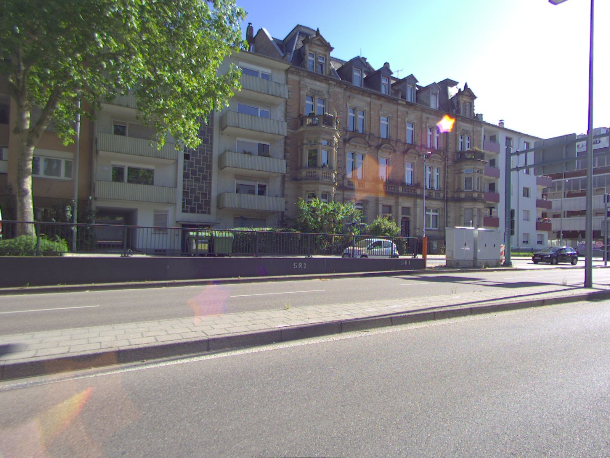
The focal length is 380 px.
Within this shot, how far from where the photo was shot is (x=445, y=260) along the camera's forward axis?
68.7 feet

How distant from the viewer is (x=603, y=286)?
1004 cm

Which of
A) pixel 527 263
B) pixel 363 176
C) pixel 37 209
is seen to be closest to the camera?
pixel 37 209

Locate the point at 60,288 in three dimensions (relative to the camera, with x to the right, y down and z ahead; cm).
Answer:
(-712, 166, 1097)

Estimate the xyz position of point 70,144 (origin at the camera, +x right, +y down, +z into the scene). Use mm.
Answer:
(-14238, -4919, 22934)

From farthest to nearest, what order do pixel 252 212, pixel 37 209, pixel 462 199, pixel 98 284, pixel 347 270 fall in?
pixel 462 199, pixel 252 212, pixel 37 209, pixel 347 270, pixel 98 284

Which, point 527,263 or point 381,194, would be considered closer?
point 527,263

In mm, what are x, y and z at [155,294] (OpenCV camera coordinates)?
(-3870, 1620, 9757)

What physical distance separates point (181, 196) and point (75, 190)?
624 cm

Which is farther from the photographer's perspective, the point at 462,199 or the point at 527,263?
the point at 462,199

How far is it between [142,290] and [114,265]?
84.1 inches

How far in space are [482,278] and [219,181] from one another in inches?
758

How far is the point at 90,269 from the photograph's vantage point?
11.8m

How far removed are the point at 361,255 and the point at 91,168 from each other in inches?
681

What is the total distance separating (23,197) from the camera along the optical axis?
1764cm

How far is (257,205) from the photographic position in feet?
89.8

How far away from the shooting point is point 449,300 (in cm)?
738

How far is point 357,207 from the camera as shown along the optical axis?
29.4 m

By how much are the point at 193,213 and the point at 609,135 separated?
24.5 metres

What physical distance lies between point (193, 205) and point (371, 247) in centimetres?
1294

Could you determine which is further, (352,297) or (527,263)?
(527,263)

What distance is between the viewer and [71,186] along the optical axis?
22910 millimetres

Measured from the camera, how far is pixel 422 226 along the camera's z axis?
37.8 meters
